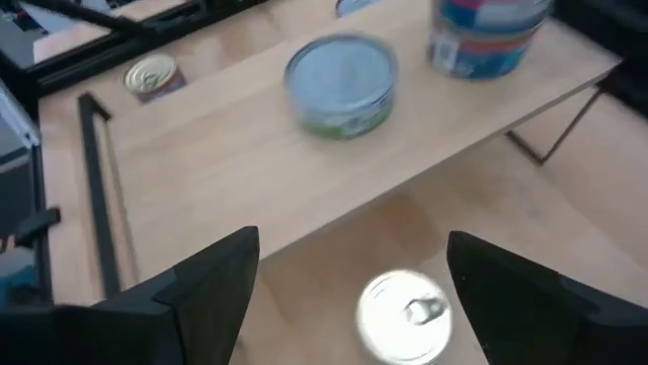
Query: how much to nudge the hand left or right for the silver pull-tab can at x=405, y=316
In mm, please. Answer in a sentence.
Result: The left-right offset of the silver pull-tab can at x=405, y=316 with respect to the end effector is 60mm to the right.
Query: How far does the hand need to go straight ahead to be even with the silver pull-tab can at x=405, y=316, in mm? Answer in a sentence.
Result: In the pointing direction, the distance still to close between the jaws and the silver pull-tab can at x=405, y=316 is 135mm.
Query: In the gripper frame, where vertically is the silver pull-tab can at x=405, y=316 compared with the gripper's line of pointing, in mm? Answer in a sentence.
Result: Aligning the fingers with the silver pull-tab can at x=405, y=316, as seen in the wrist camera, takes a vertical move of 156mm down.
